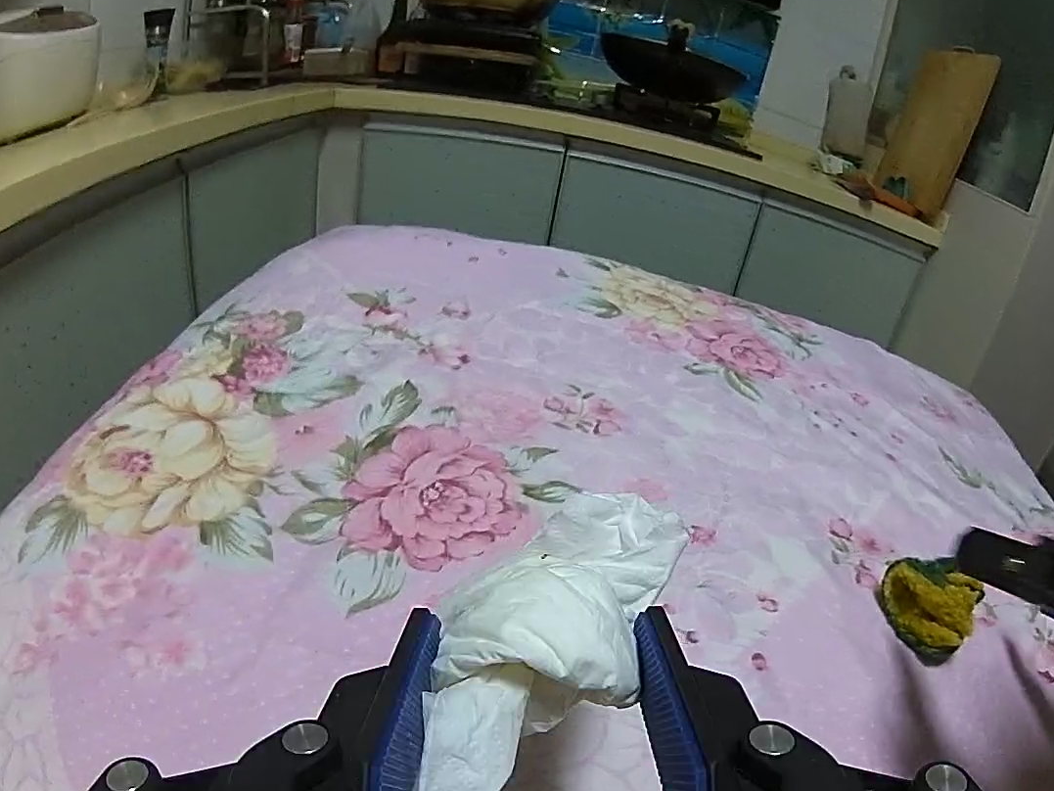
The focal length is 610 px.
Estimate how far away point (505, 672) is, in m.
0.101
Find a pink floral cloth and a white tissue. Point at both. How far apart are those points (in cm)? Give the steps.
Pink floral cloth: pixel (371, 423), depth ≈ 27.9 cm
White tissue: pixel (539, 634), depth ≈ 10.1 cm
Offset across the image ≈ 9.3 cm
Depth offset = 27.9 - 10.1 = 17.8 cm
Distance = √(offset across the image² + depth offset²) = √(9.3² + 17.8²) = 20.1 cm
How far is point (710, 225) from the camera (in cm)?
99.4
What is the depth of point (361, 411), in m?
0.284
